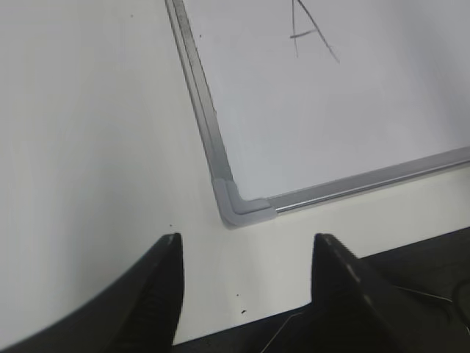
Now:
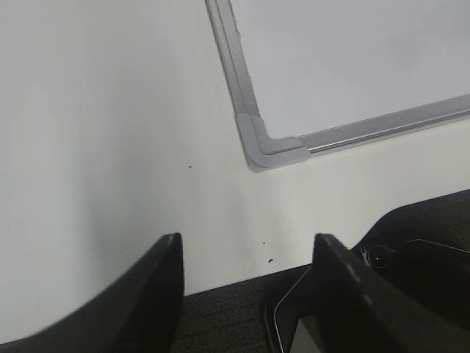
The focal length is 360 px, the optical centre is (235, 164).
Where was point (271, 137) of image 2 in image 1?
[243, 198]
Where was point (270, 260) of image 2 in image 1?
[243, 311]
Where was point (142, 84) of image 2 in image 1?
[129, 152]
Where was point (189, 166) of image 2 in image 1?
[170, 225]
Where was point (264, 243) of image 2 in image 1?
[237, 295]
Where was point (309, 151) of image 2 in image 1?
[276, 211]
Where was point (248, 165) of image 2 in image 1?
[223, 224]
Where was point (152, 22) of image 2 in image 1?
[140, 99]
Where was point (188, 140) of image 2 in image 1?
[170, 202]
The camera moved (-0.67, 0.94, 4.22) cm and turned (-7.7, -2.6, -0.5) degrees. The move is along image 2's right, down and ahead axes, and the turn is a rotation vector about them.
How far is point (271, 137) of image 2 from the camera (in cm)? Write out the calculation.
In image 1: (243, 198)
Lens distortion: small
Corrected for the turn = (243, 198) rotated by (7.7, 2.6, 0.5) degrees = (259, 150)
Parallax in y = 150 - 137 = 13 px
Pixels from centre = 150 - 164 = -14 px
Depth = (focal length * move down - pixels from centre * move ahead) / parallax = (360 * 0.94 - (-14) * 4.22) / 13 = (338.4 - (-59.08)) / 13 = 397.48 / 13 = 30.6 cm
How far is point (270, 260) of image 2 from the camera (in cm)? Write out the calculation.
In image 1: (243, 311)
Lens distortion: small
Corrected for the turn = (243, 311) rotated by (7.7, 2.6, 0.5) degrees = (258, 258)
Parallax in x = 258 - 270 = -12 px
Pixels from centre = 258 - 235 = 23 px
Depth = (focal length * move right - pixels from centre * move ahead) / parallax = (360 * (-0.67) - 23 * 4.22) / (-12) = (-241.2 - 97.06) / (-12) = -338.26 / (-12) = 28.2 cm
